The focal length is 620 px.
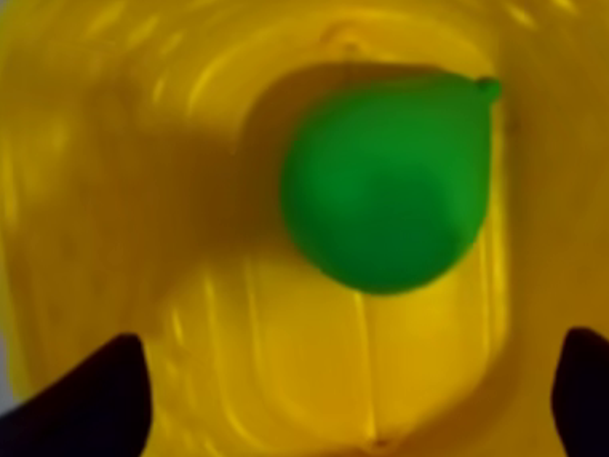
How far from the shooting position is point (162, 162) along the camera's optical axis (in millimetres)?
207

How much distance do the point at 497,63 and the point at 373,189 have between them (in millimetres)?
67

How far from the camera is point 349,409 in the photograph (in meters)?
0.243

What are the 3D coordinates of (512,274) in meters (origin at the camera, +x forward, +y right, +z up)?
(0.232, 0.081, -0.018)

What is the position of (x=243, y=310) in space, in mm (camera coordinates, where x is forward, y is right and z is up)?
(234, -23, -31)

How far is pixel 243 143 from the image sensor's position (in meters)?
0.219

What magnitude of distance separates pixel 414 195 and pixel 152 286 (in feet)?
0.312

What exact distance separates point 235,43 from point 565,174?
0.125 meters

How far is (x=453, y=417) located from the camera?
24.0 centimetres

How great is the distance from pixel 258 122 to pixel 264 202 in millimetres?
29

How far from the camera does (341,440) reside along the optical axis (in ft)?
0.804

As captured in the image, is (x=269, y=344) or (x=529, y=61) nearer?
(x=529, y=61)

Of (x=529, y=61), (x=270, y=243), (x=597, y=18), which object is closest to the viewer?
(x=597, y=18)

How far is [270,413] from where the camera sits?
241 mm

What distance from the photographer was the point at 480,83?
0.215 metres

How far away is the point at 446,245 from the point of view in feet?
0.685

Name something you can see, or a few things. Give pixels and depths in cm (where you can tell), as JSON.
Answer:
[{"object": "green pear", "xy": [387, 181], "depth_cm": 20.2}, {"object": "yellow basket", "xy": [128, 176]}]

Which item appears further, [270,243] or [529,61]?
[270,243]
